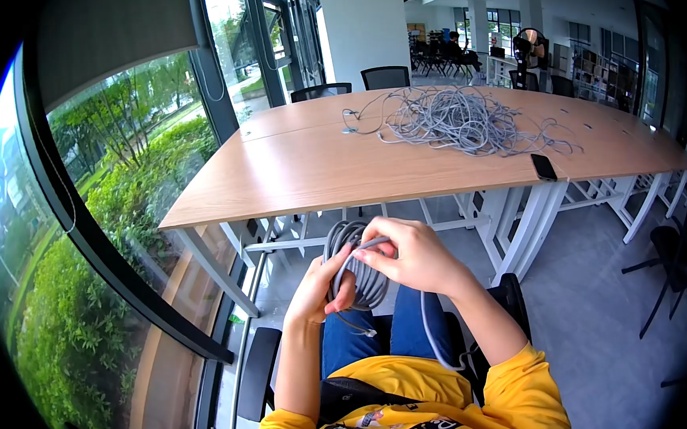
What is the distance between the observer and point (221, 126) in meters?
1.339

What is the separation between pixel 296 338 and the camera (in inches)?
11.36

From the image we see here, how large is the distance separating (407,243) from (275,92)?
8.556ft

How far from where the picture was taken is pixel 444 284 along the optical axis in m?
0.229

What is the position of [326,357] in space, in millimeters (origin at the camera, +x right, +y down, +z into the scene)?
(-47, 364, 551)

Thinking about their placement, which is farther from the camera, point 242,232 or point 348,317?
point 242,232

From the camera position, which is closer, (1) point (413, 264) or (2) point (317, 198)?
(1) point (413, 264)

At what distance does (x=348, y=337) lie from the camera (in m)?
0.563

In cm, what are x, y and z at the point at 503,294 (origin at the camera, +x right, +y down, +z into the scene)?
(40.3, 20.5, 50.3)

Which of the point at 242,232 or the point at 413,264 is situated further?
the point at 242,232

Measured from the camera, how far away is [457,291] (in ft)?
0.745

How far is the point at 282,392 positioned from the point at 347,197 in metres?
0.491

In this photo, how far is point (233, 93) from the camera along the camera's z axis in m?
6.525

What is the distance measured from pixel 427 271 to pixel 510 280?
43.4cm

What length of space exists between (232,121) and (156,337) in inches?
51.74

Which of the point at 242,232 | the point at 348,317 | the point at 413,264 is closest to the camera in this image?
the point at 413,264

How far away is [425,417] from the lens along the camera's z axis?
0.222 meters

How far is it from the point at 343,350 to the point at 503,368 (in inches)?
15.68

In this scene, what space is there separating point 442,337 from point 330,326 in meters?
0.292

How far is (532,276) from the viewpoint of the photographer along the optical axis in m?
1.058

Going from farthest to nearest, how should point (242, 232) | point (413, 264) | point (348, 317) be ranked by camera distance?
point (242, 232)
point (348, 317)
point (413, 264)

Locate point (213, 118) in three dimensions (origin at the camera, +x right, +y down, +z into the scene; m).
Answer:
(-0.831, -0.601, 1.317)

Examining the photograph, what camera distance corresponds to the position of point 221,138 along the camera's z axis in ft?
4.554
